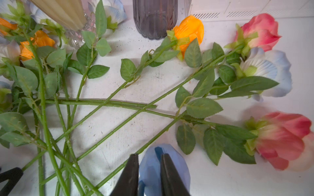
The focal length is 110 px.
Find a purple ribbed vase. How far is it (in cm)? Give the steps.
Pixel: (154, 18)
Edges: (133, 19), (177, 19)
Apparent span = 177 - 133 = 44 px
True span ≈ 10.0 cm
Depth = focal length * true span / apparent span = 110 * 10.0 / 44 = 25.0 cm
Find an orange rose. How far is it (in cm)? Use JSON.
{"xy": [190, 32], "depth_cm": 21.8}
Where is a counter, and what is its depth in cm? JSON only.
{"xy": [221, 183], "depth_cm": 18.1}
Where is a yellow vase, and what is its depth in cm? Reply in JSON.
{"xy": [64, 11], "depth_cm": 21.0}
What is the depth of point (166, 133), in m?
0.208
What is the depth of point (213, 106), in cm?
16.7
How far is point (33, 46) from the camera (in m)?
0.238
